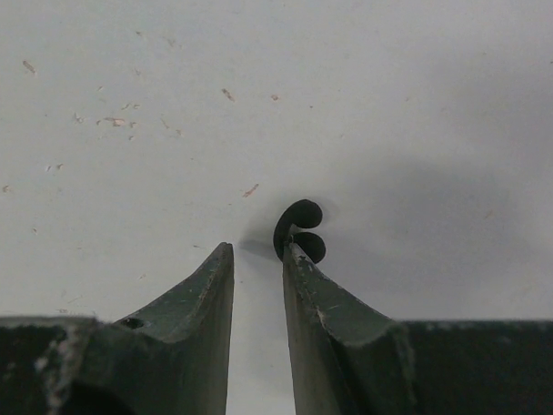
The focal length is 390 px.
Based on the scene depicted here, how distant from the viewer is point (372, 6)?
145 millimetres

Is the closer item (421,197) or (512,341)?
(512,341)

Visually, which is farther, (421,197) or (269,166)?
(421,197)

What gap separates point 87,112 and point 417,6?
127 mm

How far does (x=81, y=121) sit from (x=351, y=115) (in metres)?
0.099

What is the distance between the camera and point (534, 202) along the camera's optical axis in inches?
8.31

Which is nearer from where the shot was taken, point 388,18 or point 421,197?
point 388,18

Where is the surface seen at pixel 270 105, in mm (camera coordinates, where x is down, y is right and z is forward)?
(-38, -2, 144)

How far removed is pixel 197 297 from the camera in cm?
9.0

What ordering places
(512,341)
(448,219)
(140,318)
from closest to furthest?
(512,341)
(140,318)
(448,219)

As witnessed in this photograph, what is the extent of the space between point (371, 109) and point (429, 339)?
137mm

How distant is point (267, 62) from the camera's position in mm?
139

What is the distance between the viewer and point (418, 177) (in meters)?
0.179

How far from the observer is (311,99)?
149 mm

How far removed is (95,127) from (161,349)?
0.339ft

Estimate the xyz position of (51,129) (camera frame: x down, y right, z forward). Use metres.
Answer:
(-0.025, -0.073, 0.122)

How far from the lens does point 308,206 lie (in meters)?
0.163

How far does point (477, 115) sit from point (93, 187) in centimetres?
16.4

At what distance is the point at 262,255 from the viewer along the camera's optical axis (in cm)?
16.5

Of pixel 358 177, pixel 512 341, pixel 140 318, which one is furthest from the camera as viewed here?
pixel 358 177

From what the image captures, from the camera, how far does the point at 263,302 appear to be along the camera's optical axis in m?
0.174

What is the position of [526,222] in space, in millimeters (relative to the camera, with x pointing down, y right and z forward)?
(8, 134, 215)

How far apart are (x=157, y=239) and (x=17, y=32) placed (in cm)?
8.0
